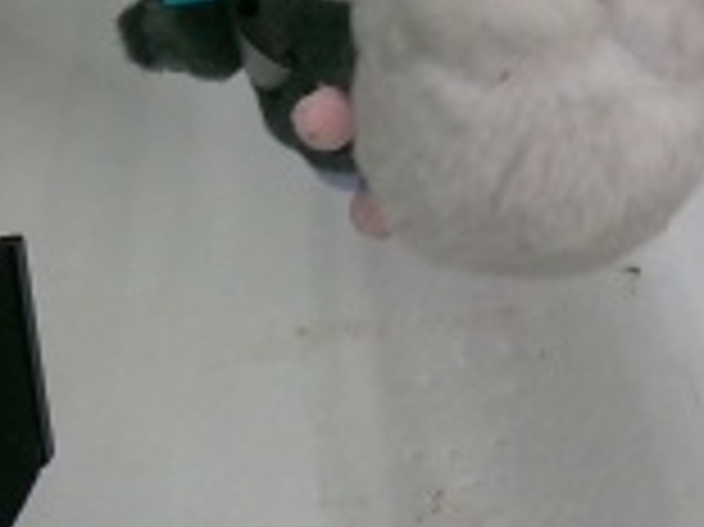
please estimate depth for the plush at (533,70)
Somewhere near 0.109 m.

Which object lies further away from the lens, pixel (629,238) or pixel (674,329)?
The more distant is pixel (674,329).

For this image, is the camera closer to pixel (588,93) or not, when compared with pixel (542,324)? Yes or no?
yes

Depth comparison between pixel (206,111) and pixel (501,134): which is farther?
I think pixel (206,111).

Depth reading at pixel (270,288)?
The depth is 0.340 m.

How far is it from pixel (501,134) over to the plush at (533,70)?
Somewhere around 0.008 m.

